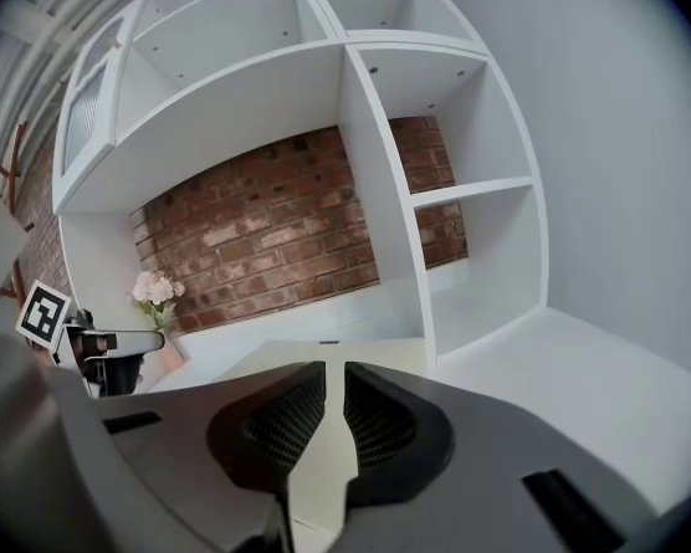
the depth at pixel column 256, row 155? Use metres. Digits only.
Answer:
0.454
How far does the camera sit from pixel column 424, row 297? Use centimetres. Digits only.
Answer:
24.8
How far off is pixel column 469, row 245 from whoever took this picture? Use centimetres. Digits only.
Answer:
47.4
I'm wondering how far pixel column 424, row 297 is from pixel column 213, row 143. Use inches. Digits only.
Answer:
20.0
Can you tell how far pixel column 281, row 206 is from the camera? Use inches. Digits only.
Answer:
19.6
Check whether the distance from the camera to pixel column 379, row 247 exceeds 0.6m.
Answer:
nope
